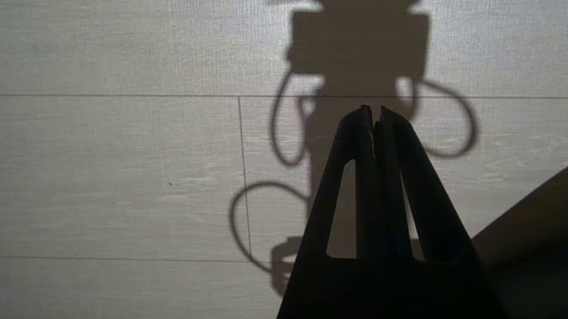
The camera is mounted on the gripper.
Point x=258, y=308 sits 553 mm from the camera.
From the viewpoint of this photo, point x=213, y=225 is 516 mm away.
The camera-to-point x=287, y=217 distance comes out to 502 mm.
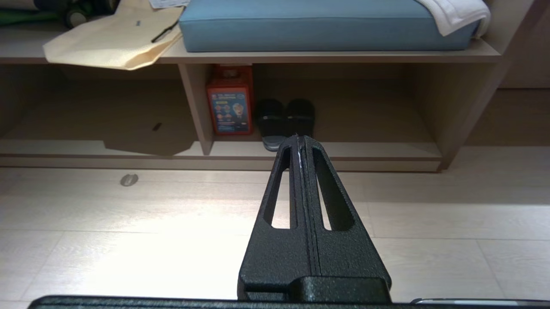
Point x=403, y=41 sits 676 mm from the camera.
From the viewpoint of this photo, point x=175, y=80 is 1260 mm away.
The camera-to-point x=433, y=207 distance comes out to 861 mm.
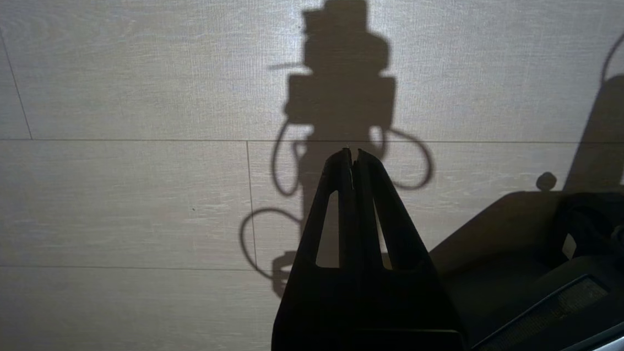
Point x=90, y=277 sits 541 mm from the camera.
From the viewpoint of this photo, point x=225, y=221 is 494 mm away.
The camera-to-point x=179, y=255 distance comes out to 517 mm.
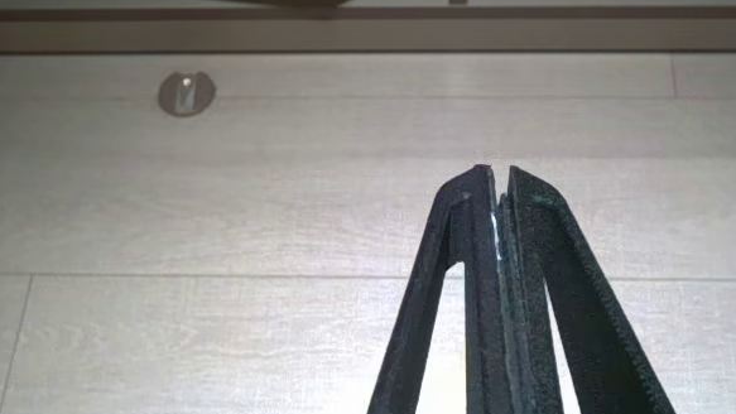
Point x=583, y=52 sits 824 mm from the camera.
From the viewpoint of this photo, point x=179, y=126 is 834 mm away.
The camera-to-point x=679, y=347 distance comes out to 686 mm.
